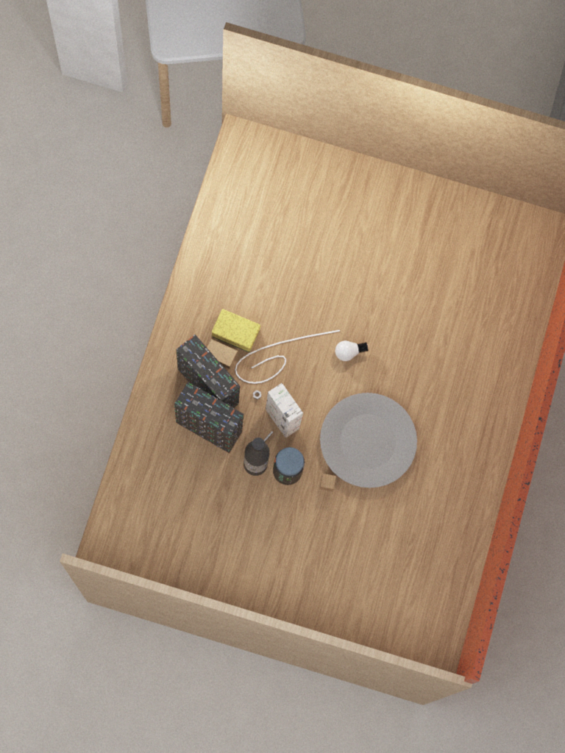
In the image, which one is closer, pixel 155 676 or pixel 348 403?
pixel 348 403

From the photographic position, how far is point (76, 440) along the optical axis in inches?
172.32

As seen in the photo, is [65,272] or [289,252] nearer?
[289,252]

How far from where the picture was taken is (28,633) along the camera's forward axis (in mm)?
4227

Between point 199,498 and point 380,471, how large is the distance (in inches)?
17.91

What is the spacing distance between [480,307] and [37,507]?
55.72 inches

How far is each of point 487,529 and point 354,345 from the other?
22.16 inches

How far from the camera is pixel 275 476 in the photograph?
145.09 inches

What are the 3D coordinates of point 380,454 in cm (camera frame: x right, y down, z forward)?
(24.5, 19.3, 374.1)

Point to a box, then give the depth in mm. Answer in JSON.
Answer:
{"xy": [283, 410], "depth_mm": 3585}

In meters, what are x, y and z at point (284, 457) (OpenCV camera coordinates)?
(0.004, 0.194, 3.605)

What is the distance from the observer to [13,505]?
14.170ft

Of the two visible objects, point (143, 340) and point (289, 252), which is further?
point (143, 340)

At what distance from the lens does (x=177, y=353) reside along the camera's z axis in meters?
3.622

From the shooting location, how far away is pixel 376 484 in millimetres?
3705

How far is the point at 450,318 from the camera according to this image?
3.846m

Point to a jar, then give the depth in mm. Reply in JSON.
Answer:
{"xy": [288, 466], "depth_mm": 3600}

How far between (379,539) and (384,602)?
6.10 inches

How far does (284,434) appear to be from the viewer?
3.735 metres
